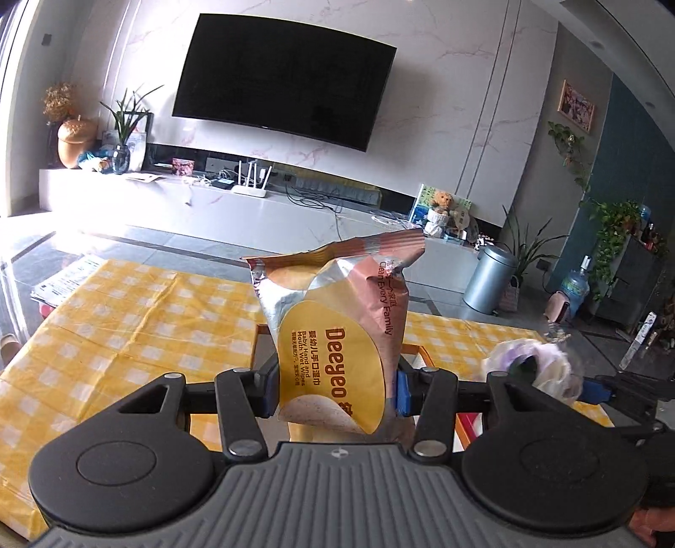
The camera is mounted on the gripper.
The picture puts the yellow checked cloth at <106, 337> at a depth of 0.37 metres.
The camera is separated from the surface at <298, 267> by 0.13 metres.
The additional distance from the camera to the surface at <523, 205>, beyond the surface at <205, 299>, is 1.47 metres.
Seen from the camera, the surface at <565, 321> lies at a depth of 2.11 metres.
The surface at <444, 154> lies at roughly 1.81 metres from the camera.
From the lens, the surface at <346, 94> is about 1.52 metres away.
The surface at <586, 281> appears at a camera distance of 2.09 metres.
